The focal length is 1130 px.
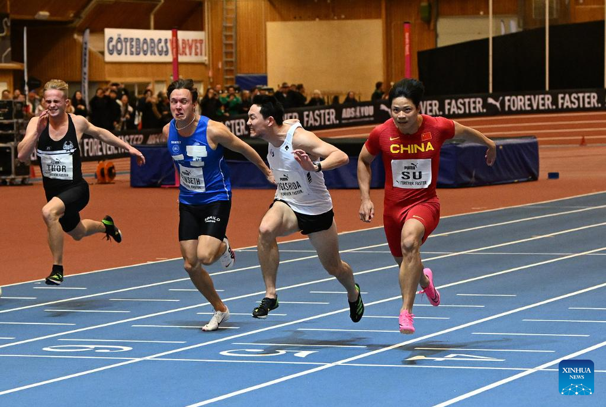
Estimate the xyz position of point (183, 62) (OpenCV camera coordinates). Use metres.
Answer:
(-4.80, -5.65, 45.31)

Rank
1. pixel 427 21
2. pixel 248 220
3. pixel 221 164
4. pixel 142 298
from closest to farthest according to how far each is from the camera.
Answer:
pixel 221 164 < pixel 142 298 < pixel 248 220 < pixel 427 21

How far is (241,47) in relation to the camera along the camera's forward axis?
4862 centimetres

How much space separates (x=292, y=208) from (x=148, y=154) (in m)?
16.9

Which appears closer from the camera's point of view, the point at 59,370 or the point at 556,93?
the point at 59,370

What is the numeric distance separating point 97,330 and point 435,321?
2.75m

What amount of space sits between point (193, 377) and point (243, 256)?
671 centimetres

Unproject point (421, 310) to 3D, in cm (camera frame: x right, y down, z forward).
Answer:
(103, 94, 987)

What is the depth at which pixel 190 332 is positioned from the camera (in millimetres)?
9008

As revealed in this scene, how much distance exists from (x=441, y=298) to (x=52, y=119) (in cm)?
403

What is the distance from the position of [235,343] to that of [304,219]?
109 cm

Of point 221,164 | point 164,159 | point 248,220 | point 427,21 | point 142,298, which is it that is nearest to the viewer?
point 221,164

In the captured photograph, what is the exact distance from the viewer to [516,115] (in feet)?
123

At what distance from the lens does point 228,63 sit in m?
47.9

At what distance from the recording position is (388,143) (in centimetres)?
840

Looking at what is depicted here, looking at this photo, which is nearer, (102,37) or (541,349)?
(541,349)

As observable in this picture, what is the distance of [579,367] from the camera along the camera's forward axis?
7203mm

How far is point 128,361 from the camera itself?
785cm

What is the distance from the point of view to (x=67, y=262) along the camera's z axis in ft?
45.5

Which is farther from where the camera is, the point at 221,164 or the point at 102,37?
the point at 102,37

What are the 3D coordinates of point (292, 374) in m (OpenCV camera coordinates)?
(-0.07, 1.11, 7.32)

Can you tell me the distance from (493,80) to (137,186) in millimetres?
21409

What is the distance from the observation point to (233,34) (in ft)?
157
